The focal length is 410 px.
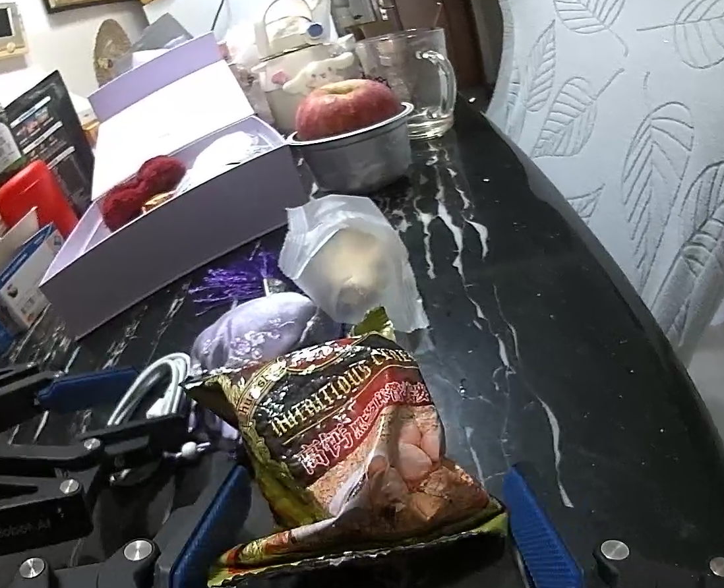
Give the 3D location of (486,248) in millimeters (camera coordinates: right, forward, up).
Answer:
(68, 215, 26)

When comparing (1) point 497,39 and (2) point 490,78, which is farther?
(2) point 490,78

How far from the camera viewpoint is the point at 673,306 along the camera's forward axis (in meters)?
0.25

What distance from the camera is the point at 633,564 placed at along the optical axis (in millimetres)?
53

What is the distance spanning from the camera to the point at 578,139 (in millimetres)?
368

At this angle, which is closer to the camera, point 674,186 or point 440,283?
point 440,283

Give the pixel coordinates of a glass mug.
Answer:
(425, 84)

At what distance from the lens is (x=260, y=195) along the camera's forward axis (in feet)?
0.93

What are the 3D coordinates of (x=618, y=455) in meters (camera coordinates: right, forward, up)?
(0.087, 0.108, -0.051)

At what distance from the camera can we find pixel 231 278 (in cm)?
26.0

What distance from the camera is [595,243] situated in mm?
199

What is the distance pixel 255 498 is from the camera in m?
0.13

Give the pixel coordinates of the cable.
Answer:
(155, 394)

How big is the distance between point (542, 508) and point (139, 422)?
149mm

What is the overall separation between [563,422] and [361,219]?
117mm

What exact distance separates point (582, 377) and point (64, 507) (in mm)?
188

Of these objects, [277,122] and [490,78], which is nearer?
[277,122]

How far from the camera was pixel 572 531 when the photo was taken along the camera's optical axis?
0.225 ft

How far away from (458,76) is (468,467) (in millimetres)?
4144
